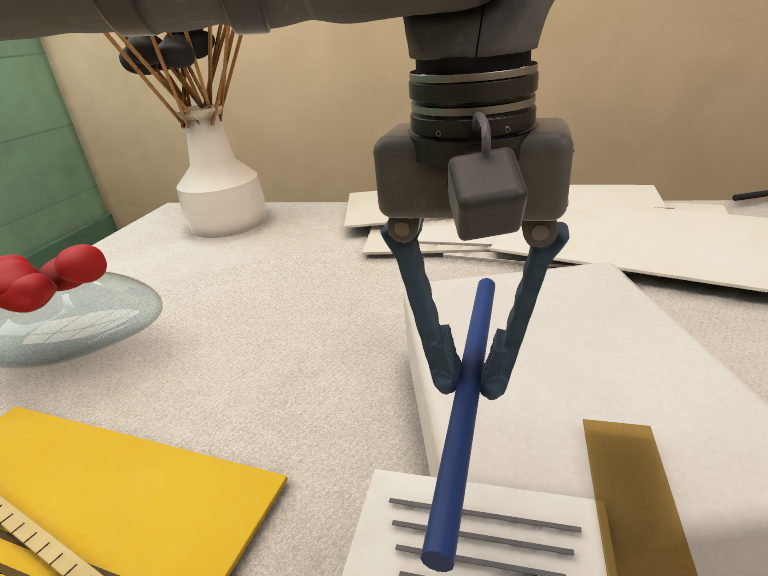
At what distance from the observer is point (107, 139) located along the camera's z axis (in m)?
2.250

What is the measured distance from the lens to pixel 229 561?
485 mm

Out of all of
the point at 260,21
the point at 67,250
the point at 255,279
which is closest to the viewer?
the point at 260,21

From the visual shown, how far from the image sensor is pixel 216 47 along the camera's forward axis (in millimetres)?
1235

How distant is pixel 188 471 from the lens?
59.0 cm

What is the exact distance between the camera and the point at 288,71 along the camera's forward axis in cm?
189.6

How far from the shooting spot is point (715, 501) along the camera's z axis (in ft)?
1.179

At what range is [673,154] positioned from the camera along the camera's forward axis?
1.722 m

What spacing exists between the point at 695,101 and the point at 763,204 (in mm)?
639

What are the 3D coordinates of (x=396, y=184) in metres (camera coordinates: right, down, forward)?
(0.007, -0.055, 0.252)

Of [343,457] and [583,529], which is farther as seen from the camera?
[343,457]

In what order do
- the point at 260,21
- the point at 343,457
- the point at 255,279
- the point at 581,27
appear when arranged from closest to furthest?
the point at 260,21 → the point at 343,457 → the point at 255,279 → the point at 581,27

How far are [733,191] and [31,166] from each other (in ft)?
9.277

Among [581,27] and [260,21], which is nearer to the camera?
[260,21]

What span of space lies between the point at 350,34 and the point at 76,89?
4.348ft

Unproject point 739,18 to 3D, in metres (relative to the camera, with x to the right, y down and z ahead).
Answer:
(1.113, -0.843, 1.490)

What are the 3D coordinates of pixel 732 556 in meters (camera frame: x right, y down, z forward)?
(0.265, 0.204, 0.362)

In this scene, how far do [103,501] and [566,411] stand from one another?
53.4 centimetres

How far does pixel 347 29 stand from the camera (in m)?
1.770

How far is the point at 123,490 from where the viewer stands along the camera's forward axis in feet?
1.883

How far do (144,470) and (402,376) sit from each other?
367 millimetres

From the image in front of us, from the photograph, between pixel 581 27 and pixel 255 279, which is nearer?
pixel 255 279

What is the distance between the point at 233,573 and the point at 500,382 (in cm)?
37.0
